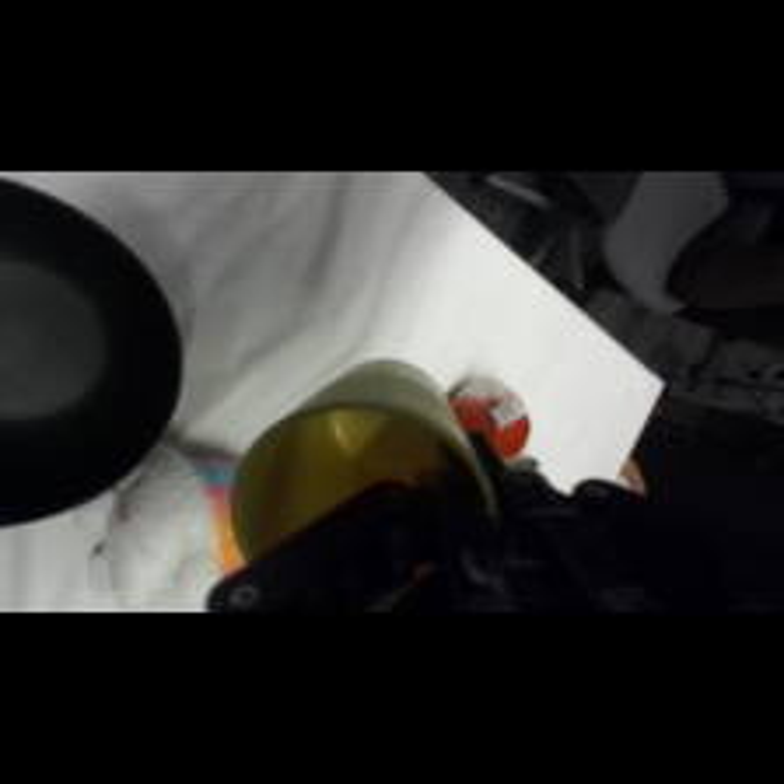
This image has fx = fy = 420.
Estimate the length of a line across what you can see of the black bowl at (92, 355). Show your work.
Physical size ≈ 14.7 cm
Edge pixels: (90, 218), (90, 498)
Size in pixels = 498 − 218 = 280 px
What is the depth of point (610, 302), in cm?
173.9
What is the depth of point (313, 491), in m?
0.165
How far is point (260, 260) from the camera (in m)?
0.310
